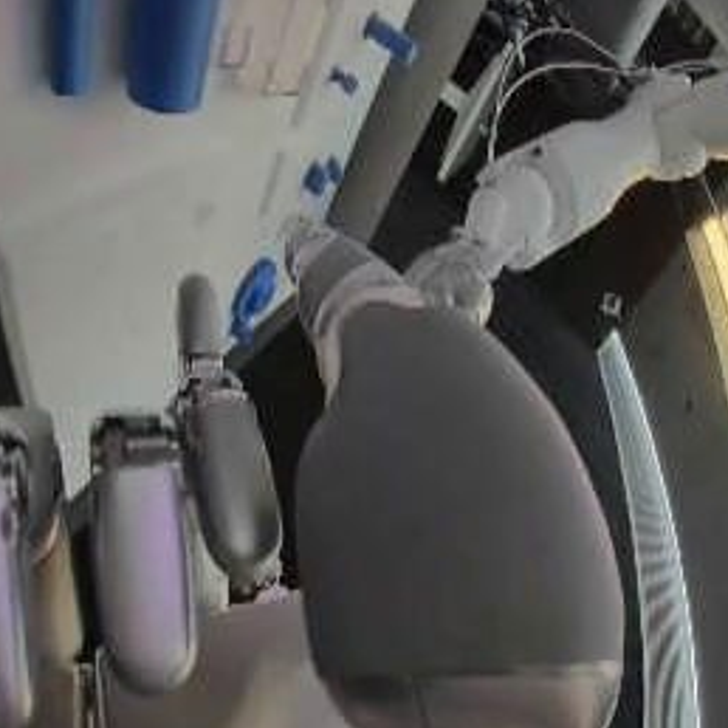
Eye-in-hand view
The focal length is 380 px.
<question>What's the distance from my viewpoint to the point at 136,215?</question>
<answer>Approx. 16.8 cm.</answer>
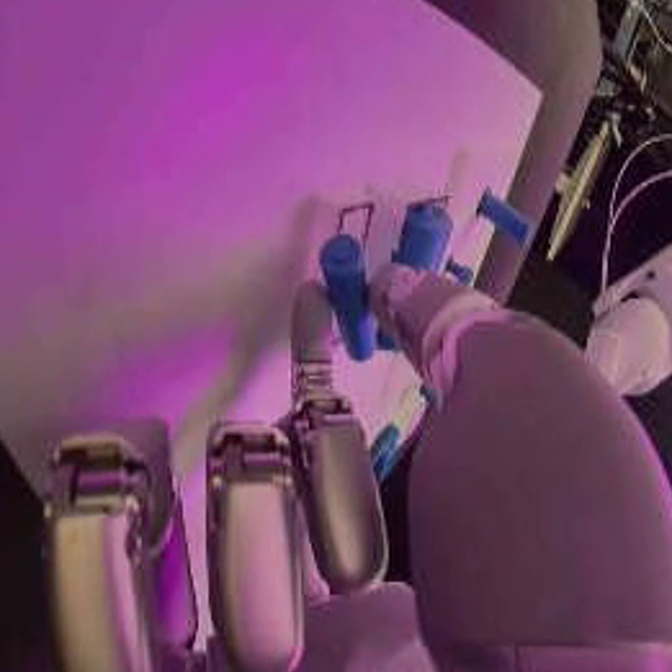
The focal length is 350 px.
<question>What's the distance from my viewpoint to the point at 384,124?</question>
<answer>Approx. 13.4 cm.</answer>
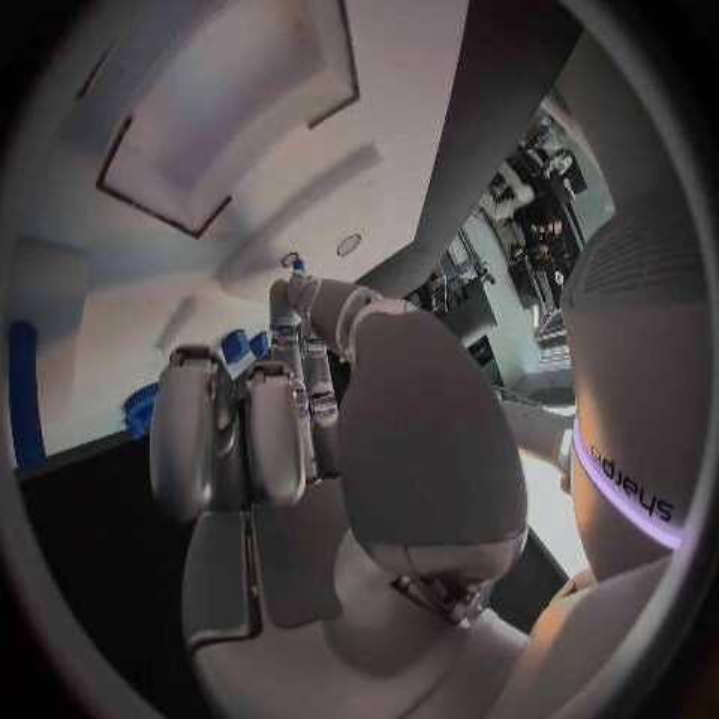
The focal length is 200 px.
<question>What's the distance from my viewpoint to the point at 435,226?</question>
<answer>Approx. 23.8 cm.</answer>
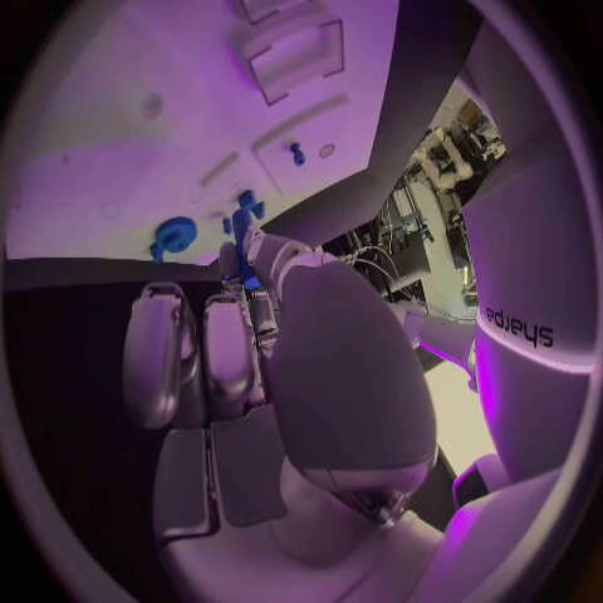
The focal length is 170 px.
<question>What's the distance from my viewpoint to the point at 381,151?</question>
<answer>Approx. 23.1 cm.</answer>
